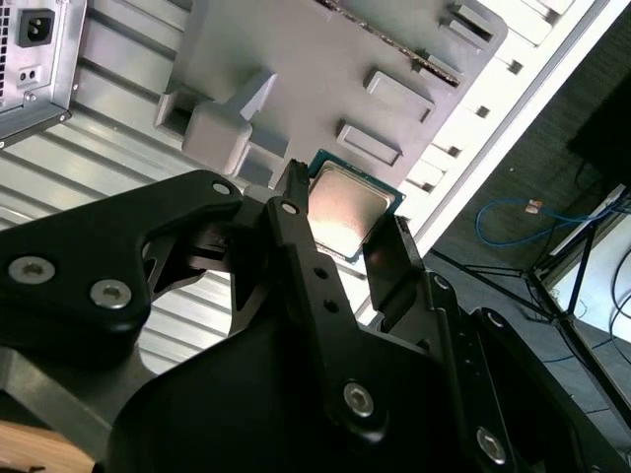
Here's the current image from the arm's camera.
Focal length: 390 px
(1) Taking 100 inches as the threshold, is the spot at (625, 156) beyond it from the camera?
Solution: No
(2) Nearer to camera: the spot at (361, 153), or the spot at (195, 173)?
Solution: The spot at (195, 173)
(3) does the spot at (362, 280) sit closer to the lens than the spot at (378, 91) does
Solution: No
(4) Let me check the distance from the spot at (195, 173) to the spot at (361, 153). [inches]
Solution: 9.5 inches
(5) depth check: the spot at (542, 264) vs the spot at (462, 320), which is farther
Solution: The spot at (542, 264)
